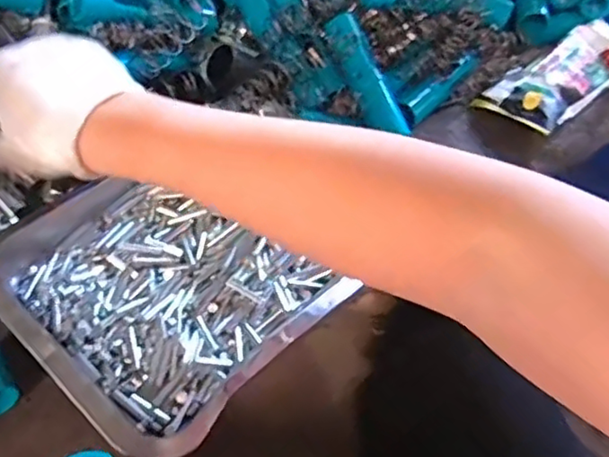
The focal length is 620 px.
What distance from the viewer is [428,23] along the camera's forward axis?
542mm

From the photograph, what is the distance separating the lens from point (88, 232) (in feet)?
1.36

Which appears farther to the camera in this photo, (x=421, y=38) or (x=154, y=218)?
(x=421, y=38)

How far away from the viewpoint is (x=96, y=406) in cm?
32.6

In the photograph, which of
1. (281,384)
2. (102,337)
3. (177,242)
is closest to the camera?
(102,337)

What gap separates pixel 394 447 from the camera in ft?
2.54

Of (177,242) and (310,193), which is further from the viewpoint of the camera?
(177,242)

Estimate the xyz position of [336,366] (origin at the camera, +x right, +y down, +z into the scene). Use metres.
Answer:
(0.056, 0.245, 1.108)

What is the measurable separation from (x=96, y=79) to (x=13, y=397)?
0.607 feet

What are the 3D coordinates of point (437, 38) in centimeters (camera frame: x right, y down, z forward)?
(11.5, -16.5, 54.5)

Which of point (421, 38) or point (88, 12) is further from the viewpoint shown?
point (421, 38)

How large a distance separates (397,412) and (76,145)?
0.56m

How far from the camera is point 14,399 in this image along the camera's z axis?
13.20 inches

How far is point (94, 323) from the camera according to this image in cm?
37.2

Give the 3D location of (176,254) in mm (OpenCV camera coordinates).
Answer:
(-87, 18, 415)

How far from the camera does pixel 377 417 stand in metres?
0.78

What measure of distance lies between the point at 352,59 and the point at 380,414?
454 mm

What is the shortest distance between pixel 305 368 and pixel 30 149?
849mm

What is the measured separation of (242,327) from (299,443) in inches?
28.54

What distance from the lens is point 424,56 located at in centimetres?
54.7

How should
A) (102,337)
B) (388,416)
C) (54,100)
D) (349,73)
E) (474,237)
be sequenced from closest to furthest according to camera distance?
(474,237), (54,100), (102,337), (349,73), (388,416)

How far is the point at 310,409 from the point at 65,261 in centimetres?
76.9

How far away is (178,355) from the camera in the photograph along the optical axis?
1.214 feet
